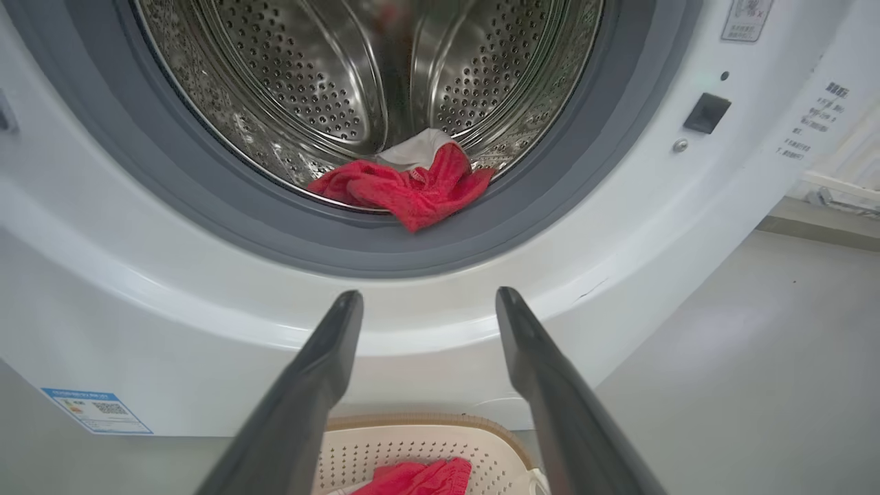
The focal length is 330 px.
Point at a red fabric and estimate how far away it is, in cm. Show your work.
Location: (410, 478)
Edge pixels: (373, 476), (469, 476)
Apparent size = 469 - 373 = 96 px
Real size ≈ 11.5 cm
Distance from the camera = focal length * real size / apparent size = 330 * 11.5 / 96 = 39.5 cm
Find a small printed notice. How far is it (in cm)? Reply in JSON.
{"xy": [96, 408], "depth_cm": 32.6}
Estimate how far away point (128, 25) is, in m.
0.18
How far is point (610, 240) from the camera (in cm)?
27.3
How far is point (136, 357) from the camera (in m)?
0.28
